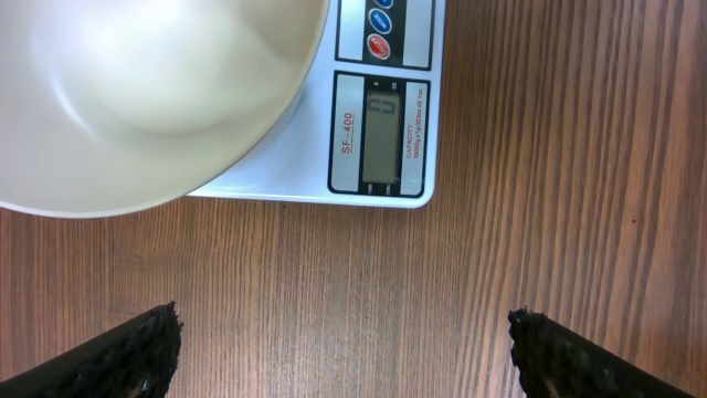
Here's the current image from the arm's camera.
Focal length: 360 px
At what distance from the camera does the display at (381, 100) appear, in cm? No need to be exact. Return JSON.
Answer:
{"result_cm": 20}
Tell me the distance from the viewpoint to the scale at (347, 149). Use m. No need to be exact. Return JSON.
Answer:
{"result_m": 0.20}
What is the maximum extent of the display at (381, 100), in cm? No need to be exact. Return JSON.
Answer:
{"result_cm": 5}
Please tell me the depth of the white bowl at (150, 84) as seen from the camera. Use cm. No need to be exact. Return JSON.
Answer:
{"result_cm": 18}
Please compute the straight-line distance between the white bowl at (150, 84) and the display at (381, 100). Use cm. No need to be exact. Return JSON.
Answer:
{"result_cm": 12}
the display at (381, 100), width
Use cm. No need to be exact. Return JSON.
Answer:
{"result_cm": 2}
